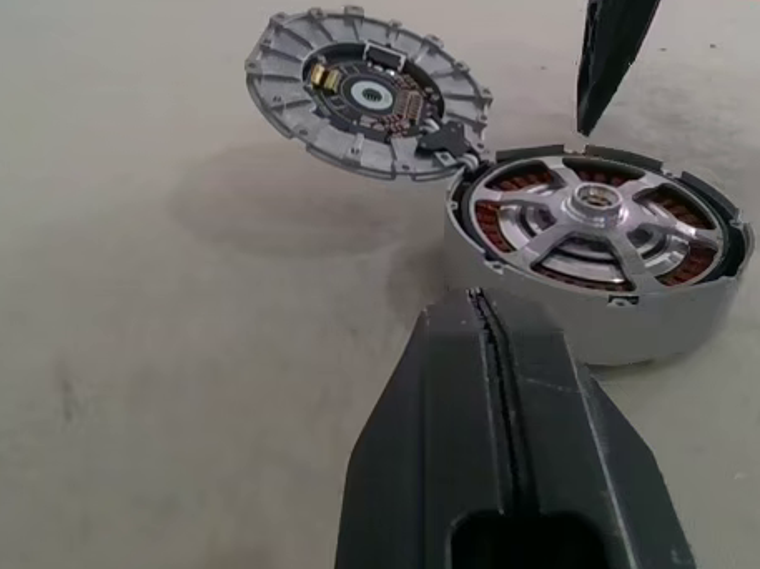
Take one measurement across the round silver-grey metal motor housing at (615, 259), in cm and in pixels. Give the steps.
Actual span ≈ 8.7 cm
Endpoints: (449, 189), (729, 307)
Span in the image = √((729 − 449)² + (307 − 189)²) = 304 px
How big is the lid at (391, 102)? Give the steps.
Actual span ≈ 8.2 cm
Endpoints: (253, 51), (481, 136)
Span in the image = √((481 − 253)² + (136 − 51)²) = 243 px
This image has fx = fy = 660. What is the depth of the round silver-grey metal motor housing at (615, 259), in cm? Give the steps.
Depth = focal length × actual span ÷ span in the image = 660 × 8.7 ÷ 304 = 18.9 cm
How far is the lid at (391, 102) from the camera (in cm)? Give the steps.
Depth = focal length × actual span ÷ span in the image = 660 × 8.2 ÷ 243 = 22.3 cm
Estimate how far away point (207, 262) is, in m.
0.21
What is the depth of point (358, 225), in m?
0.23
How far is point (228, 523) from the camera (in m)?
0.14
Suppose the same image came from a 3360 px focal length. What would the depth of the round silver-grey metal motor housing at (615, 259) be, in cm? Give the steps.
Depth = focal length × actual span ÷ span in the image = 3360 × 8.7 ÷ 304 = 96.2 cm
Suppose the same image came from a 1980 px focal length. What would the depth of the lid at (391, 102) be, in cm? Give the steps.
Depth = focal length × actual span ÷ span in the image = 1980 × 8.2 ÷ 243 = 66.8 cm
